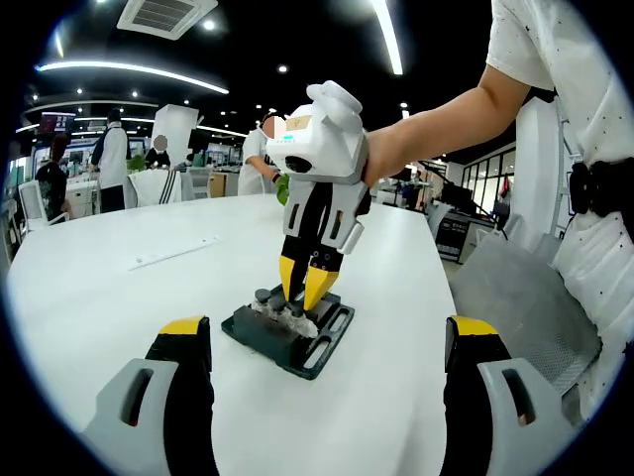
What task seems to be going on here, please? Handling a small part with a gripper
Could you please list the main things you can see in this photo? There is a white table, a hand-held gripper with yellow tips, a black object with a slotted base, ceiling lights, and several people in a large room.
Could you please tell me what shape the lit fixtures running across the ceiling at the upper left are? They are long, thin strips, some of which look curved through the lens.
Tell me the distance from the camera to the surface at (452, 305). [cm] Roughly is fine. Digits only. 35
